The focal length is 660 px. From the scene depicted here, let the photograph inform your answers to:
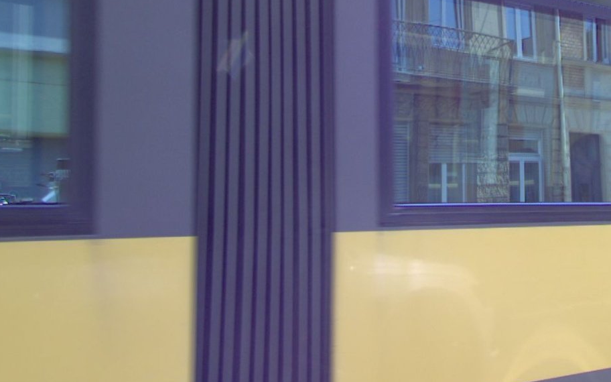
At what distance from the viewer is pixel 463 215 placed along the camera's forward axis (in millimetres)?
2589

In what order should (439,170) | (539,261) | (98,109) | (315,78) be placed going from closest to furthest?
1. (98,109)
2. (315,78)
3. (439,170)
4. (539,261)

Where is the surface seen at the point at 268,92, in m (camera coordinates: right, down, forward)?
(-0.12, -0.32, 2.27)

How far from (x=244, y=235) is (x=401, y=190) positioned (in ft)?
2.16

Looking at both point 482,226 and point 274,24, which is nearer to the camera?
point 274,24

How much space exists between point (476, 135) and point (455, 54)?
324mm

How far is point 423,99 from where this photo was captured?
2588 millimetres

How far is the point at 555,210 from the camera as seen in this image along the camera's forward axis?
2775 millimetres

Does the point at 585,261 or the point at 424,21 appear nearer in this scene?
the point at 424,21

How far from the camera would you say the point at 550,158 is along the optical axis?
4927mm

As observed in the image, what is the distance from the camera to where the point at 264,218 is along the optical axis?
7.45 ft

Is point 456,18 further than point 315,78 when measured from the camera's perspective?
Yes

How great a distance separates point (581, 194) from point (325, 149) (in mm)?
1455

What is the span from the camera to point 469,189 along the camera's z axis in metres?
2.60

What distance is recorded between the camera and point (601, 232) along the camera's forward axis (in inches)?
114

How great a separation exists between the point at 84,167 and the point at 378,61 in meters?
1.10

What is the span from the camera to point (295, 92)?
2.30m

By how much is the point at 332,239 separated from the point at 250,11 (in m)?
0.81

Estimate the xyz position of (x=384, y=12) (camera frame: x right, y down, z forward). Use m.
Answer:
(0.31, -0.67, 2.54)

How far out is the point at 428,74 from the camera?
2.62 m

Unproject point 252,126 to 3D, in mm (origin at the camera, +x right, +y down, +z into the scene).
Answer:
(-172, -207, 2242)

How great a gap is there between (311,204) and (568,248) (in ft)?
4.19

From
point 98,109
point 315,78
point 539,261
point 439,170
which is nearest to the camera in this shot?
point 98,109
